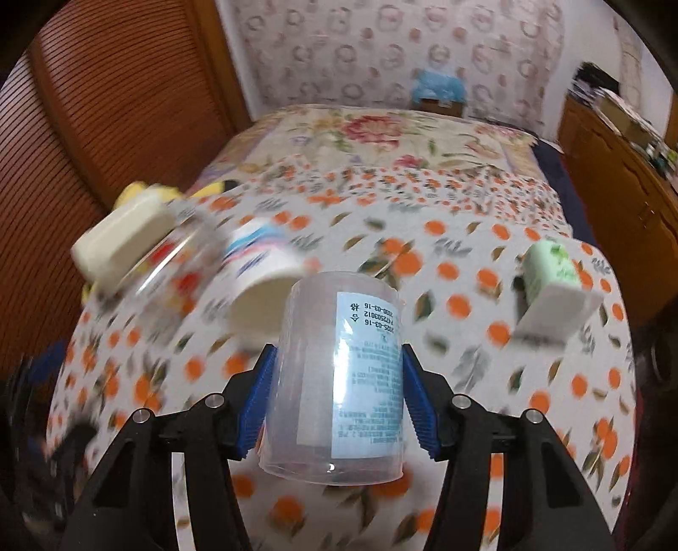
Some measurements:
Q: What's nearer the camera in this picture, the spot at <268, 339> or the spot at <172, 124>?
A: spot at <268, 339>
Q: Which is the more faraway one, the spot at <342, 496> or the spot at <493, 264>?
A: spot at <493, 264>
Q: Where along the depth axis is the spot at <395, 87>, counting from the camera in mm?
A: 1449
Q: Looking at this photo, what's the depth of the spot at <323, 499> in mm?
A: 128
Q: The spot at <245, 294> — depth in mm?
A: 146
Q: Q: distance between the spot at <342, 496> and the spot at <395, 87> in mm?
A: 2096
